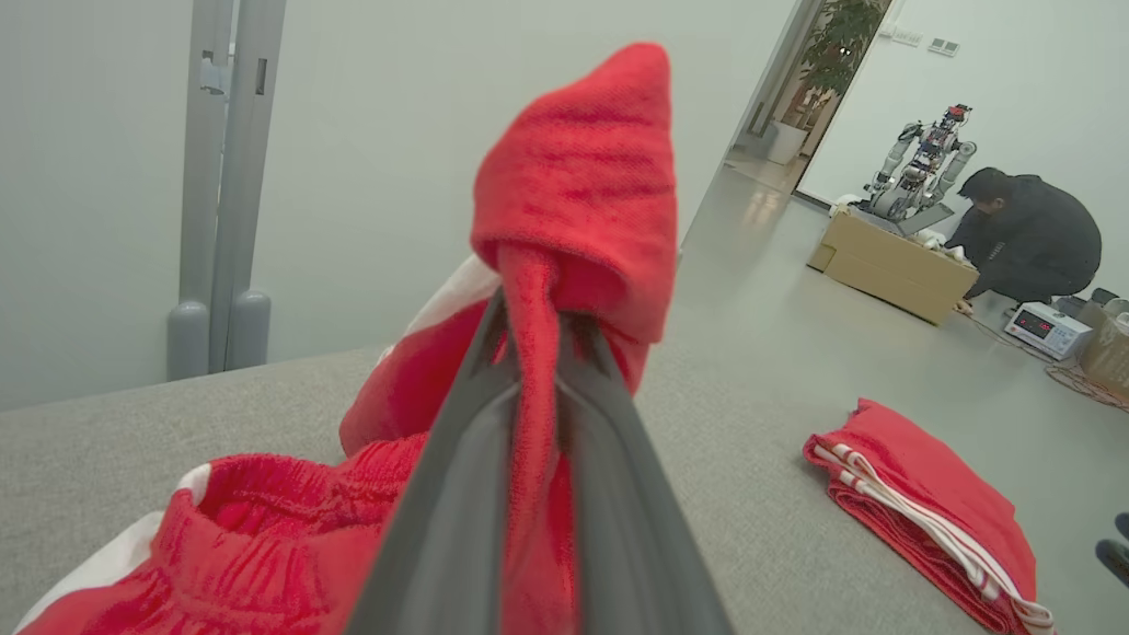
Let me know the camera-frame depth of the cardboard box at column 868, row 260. The depth is 232.0 cm.
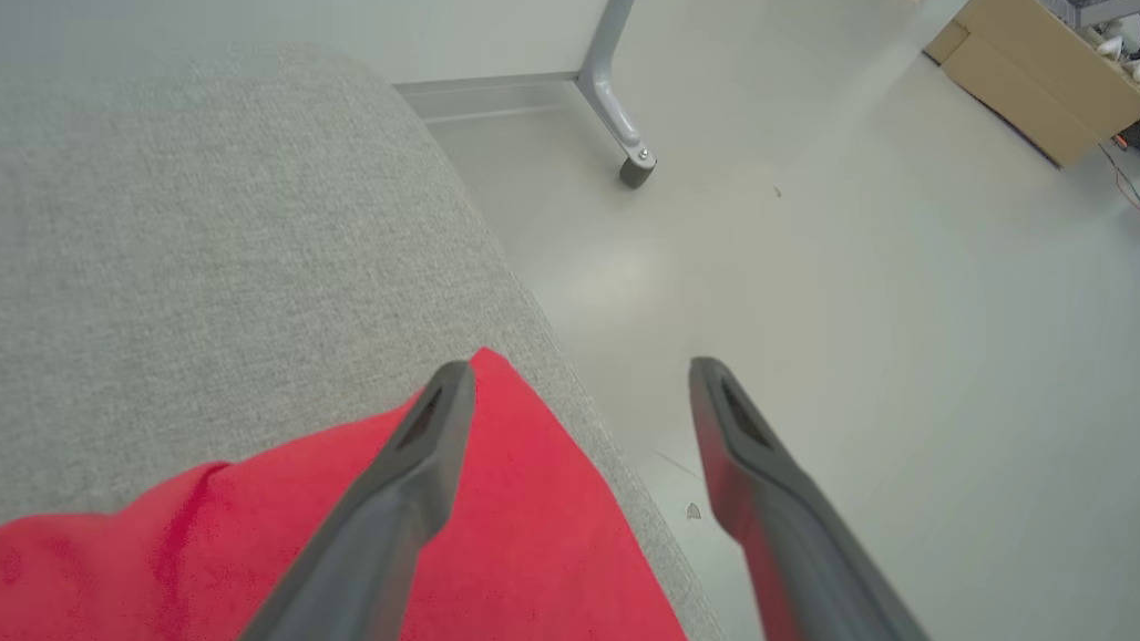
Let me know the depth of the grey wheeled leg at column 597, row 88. The depth is 84.9 cm.
